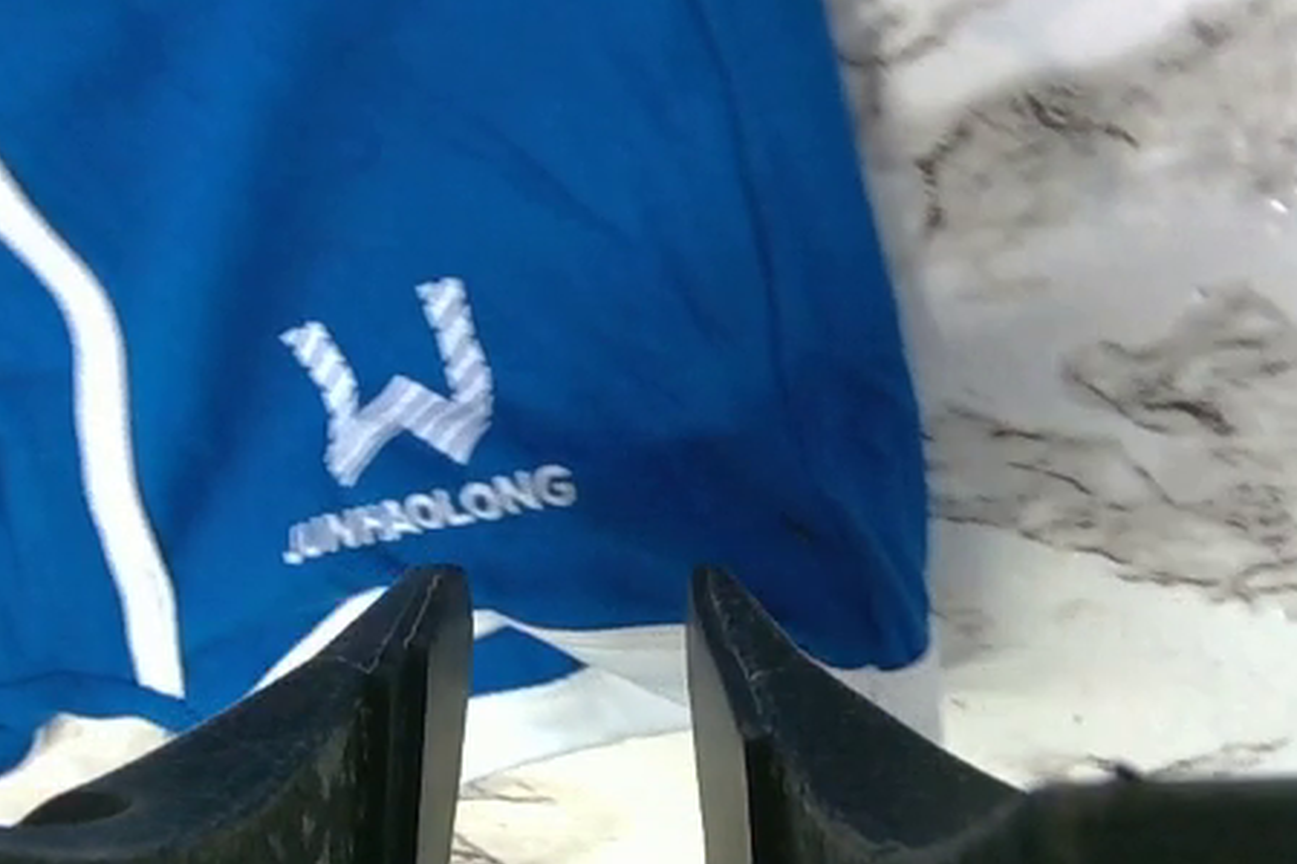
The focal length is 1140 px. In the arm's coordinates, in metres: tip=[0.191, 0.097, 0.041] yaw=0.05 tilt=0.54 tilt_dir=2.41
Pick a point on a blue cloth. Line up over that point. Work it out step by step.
Blue cloth: at (270, 174)
Where the gripper would land: (654, 492)
Error right in the picture ≈ -0.059 m
Error up in the picture ≈ 0.045 m
Picture right, in the arm's axes = (cos(yaw), sin(yaw)) = (cos(0.05), sin(0.05)) = (0.999, 0.050)
Picture up, in the arm's axes = (-sin(yaw), cos(yaw)) = (-0.050, 0.999)
Move = error right · picture right + error up · picture up = -0.059 · (0.999, 0.050) + 0.045 · (-0.050, 0.999) = (-0.061, 0.042) m
Target = tip + move = (0.191, 0.097) + (-0.061, 0.042) = (0.130, 0.139) m
Distance to move = √((-0.061)² + 0.042²) = 0.074 m
Lined up before moving (within 0.02 m)? 0.074 ≥ 0.02, so no
